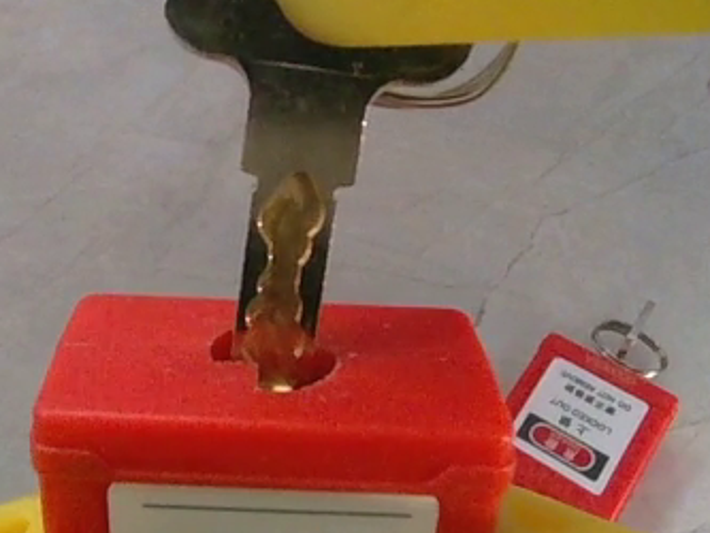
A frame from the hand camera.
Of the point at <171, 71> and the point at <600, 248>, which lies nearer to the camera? The point at <600, 248>
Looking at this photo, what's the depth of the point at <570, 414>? Approx. 9 inches
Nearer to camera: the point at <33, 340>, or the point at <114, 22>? The point at <33, 340>
